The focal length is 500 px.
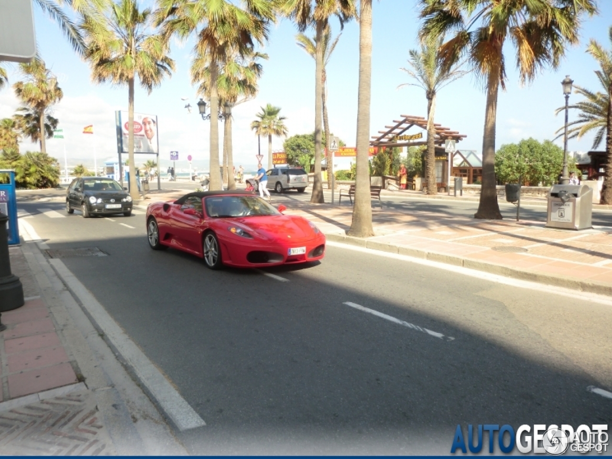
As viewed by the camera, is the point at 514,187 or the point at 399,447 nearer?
the point at 399,447

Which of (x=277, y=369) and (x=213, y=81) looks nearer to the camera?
(x=277, y=369)

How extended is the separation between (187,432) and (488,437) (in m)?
2.01

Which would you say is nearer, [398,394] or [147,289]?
[398,394]

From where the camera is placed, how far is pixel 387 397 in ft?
12.7

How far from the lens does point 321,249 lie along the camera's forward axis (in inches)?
347

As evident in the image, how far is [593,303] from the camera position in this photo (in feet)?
21.5

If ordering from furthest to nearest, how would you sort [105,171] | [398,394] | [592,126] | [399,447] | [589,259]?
[105,171], [592,126], [589,259], [398,394], [399,447]

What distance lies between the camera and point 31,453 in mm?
3057

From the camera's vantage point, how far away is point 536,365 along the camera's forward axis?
4.50 meters

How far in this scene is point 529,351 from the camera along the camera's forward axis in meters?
4.83

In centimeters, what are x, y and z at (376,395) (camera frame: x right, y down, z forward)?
(54, 128, 389)

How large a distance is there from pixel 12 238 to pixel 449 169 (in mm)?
24608

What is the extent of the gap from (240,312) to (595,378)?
3.74 meters

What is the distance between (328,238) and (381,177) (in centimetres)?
2598

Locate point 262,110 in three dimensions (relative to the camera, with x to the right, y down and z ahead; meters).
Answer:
(-5.61, -15.47, 65.38)

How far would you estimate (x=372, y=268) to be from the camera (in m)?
9.02

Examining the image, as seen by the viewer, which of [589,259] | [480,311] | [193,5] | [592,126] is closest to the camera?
[480,311]

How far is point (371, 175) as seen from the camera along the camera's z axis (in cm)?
4222

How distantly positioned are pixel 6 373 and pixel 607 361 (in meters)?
5.23

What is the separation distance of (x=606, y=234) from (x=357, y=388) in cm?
1026

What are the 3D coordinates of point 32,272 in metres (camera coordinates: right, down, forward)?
(-4.49, 0.71, 8.29)

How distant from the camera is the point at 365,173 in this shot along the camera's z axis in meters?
12.4
